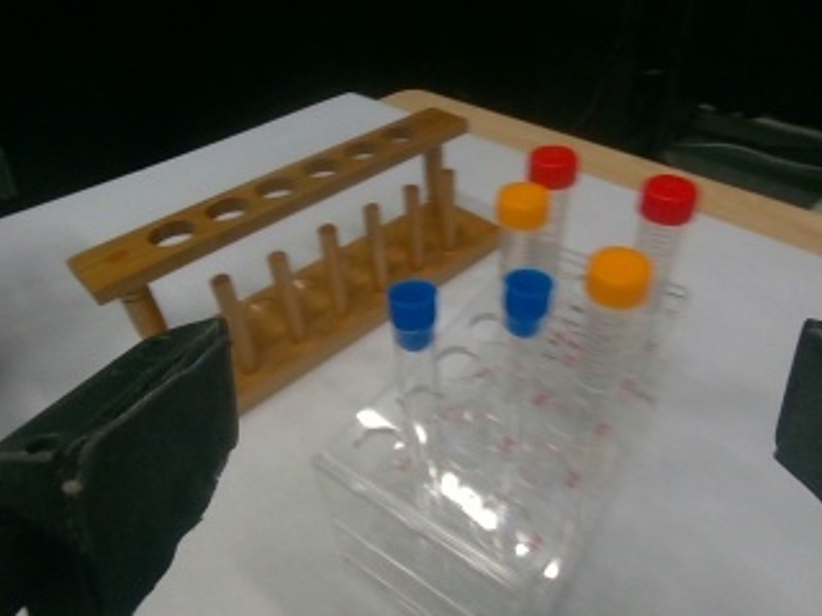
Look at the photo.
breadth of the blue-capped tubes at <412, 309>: 1.5 cm
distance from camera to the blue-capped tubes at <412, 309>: 17.6 cm
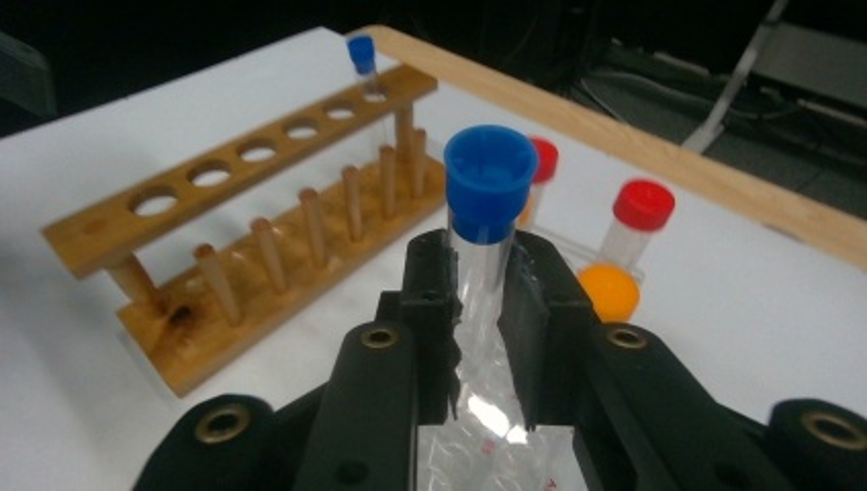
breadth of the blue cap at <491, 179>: 1.2 cm
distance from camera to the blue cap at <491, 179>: 6.8 cm
